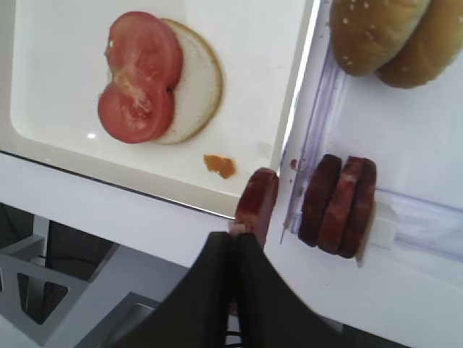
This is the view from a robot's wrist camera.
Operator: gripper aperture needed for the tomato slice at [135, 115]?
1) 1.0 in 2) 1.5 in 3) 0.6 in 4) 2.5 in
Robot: 2
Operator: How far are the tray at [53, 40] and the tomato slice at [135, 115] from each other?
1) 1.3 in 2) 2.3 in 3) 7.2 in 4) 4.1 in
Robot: 4
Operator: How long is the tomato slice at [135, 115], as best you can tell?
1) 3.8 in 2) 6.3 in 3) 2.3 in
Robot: 3
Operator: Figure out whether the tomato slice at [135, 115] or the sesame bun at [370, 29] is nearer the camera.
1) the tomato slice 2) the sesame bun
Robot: 2
